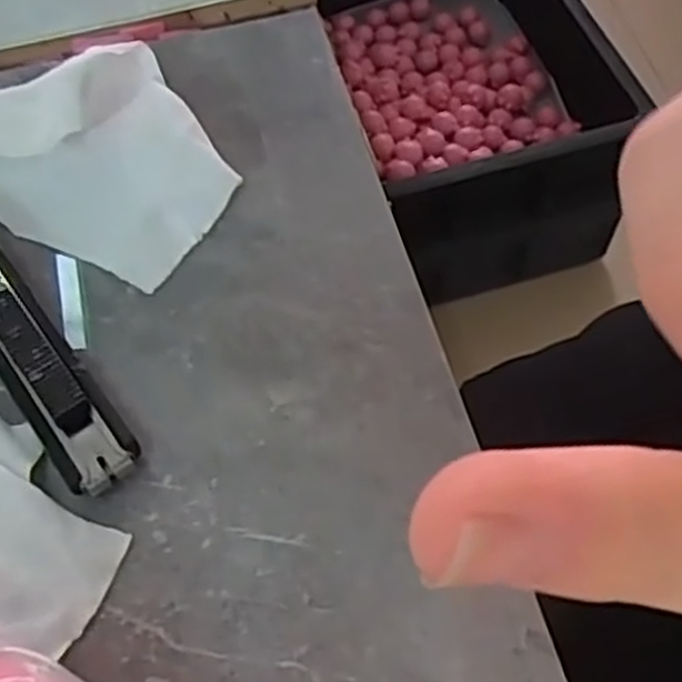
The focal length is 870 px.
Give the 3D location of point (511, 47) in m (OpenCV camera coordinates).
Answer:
(0.216, -0.375, 1.117)

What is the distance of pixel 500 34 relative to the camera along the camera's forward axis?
1133 millimetres

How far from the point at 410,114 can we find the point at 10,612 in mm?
948

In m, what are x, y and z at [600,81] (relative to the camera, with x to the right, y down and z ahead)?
(0.346, -0.348, 1.186)

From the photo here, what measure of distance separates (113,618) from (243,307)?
0.070m

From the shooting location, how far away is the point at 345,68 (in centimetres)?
107.0

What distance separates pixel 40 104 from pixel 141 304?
5.6 cm

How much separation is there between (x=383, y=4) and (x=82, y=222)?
105.0 centimetres

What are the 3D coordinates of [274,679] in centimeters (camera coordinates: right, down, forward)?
(-1.2, 5.9, 15.4)

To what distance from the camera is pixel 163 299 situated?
0.190 m

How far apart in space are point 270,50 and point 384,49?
93.3 cm

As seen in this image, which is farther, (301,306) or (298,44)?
(298,44)

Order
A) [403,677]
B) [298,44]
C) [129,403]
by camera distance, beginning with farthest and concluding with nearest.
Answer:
1. [298,44]
2. [129,403]
3. [403,677]

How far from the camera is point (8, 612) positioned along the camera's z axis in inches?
6.12

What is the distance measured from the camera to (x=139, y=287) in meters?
0.192

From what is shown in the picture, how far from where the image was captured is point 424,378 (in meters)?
0.183

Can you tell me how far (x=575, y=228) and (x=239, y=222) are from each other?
0.928 metres

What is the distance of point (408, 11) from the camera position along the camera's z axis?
3.789 feet

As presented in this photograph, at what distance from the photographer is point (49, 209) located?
198 millimetres

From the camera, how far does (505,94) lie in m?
1.071

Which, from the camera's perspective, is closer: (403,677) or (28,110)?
(403,677)

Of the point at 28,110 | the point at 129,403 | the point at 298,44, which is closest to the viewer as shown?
the point at 129,403

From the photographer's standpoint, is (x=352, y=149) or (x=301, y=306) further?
(x=352, y=149)
